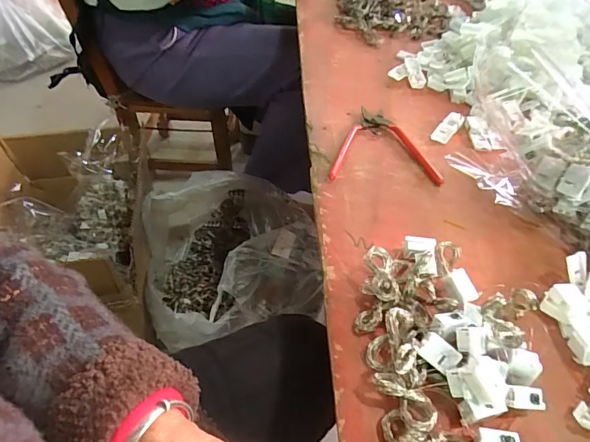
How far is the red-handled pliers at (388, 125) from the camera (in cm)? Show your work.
Opposite edges: (328, 172), (443, 178)
Actual span across the view ~ 13.5 cm
Span in pixels = sqrt((443 - 328)**2 + (178 - 172)**2) = 115 px
Focal length ~ 430 px
Depth = focal length * actual span / span in pixels = 430 * 13.5 / 115 = 50.5 cm
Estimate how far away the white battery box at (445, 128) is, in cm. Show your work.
Opposite edges: (459, 113), (434, 141)
Actual span across the view ~ 4.6 cm
Span in pixels = sqrt((459 - 434)**2 + (141 - 113)**2) = 38 px
Depth = focal length * actual span / span in pixels = 430 * 4.6 / 38 = 52.1 cm
